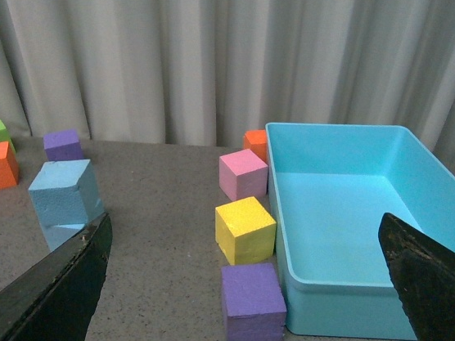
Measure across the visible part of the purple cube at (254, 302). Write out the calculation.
Actual size ≈ 6.1 cm
Opposite edges: (222, 302), (284, 302)
Size in pixels = 284 - 222 = 62 px
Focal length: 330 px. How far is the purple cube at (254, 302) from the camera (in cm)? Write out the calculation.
Distance from the camera = focal length × actual size / size in pixels = 330 × 6.1 / 62 = 32.5 cm
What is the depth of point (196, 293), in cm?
39.2
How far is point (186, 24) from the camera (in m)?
0.585
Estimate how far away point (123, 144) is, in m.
0.712
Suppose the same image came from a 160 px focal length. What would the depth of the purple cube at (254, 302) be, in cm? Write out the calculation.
Distance from the camera = focal length × actual size / size in pixels = 160 × 6.1 / 62 = 15.7 cm
